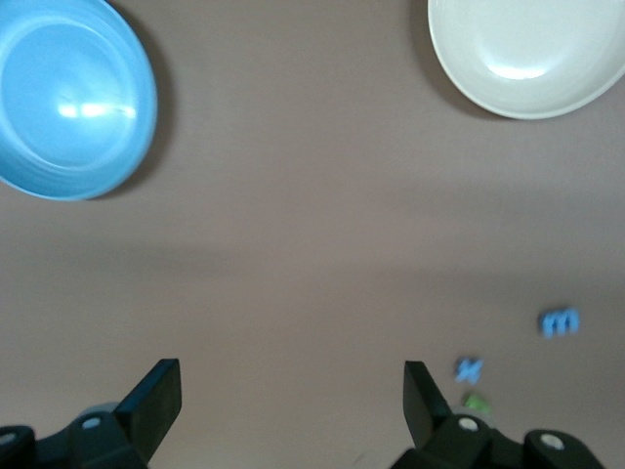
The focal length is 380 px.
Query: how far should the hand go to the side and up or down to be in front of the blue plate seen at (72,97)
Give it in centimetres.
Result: 22.7 cm left, 18.2 cm up
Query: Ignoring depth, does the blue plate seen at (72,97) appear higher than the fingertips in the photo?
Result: yes
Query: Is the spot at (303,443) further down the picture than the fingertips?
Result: yes
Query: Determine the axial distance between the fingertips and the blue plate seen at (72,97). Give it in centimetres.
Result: 21.8 cm
